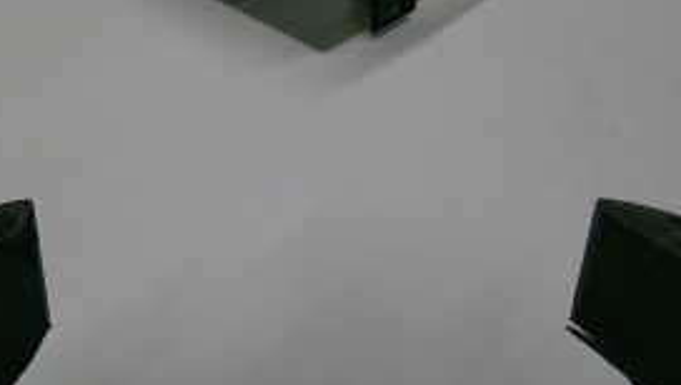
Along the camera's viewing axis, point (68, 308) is 14.9 cm out.
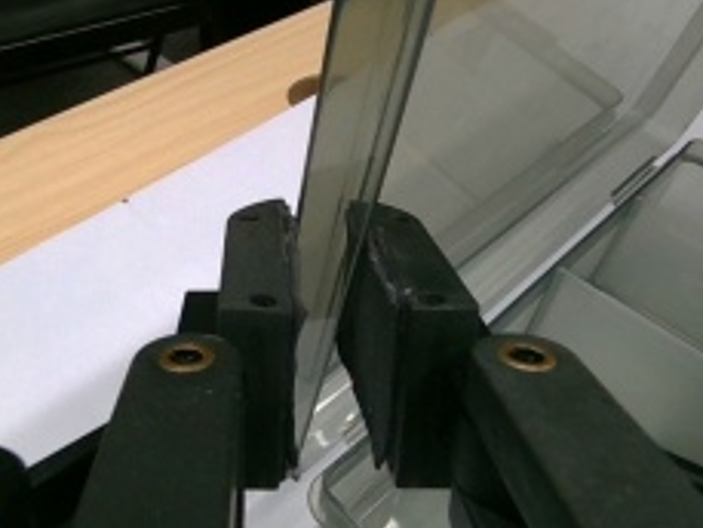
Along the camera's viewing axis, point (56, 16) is 83.3 cm out.
